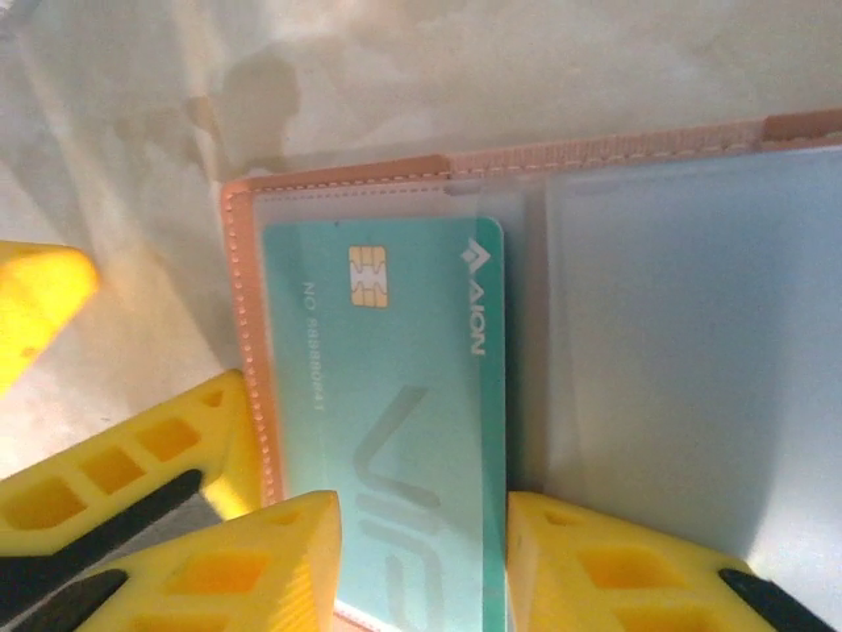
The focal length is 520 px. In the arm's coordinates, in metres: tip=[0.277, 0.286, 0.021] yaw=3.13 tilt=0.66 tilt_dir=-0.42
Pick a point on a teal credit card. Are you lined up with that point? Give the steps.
Teal credit card: pixel (396, 395)
Where the gripper would land, going straight down: (434, 509)
Gap right in the picture ≈ -0.008 m
Gap up in the picture ≈ 0.021 m
Picture right, in the arm's axes = (cos(yaw), sin(yaw)) = (cos(3.13), sin(3.13)) = (-1.000, 0.012)
Picture up, in the arm's axes = (-sin(yaw), cos(yaw)) = (-0.012, -1.000)
Move = gap right × picture right + gap up × picture up = -0.008 × (-1.000, 0.012) + 0.021 × (-0.012, -1.000) = (0.008, -0.021) m
Target = tip + move = (0.277, 0.286) + (0.008, -0.021) = (0.285, 0.265) m
Length of the move = √(0.008² + (-0.021)²) = 0.022 m
Lined up (within 0.02 m)? 0.022 ≥ 0.02, so no
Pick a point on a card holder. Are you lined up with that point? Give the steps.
Card holder: pixel (342, 174)
Where the gripper would land, going straight down: (434, 509)
Gap right in the picture ≈ -0.026 m
Gap up in the picture ≈ 0.062 m
Picture right, in the arm's axes = (cos(yaw), sin(yaw)) = (cos(3.13), sin(3.13)) = (-1.000, 0.012)
Picture up, in the arm's axes = (-sin(yaw), cos(yaw)) = (-0.012, -1.000)
Move = gap right × picture right + gap up × picture up = -0.026 × (-1.000, 0.012) + 0.062 × (-0.012, -1.000) = (0.025, -0.062) m
Target = tip + move = (0.277, 0.286) + (0.025, -0.062) = (0.302, 0.224) m
Length of the move = √(0.025² + (-0.062)²) = 0.067 m
Lined up (within 0.02 m)? 0.067 ≥ 0.02, so no
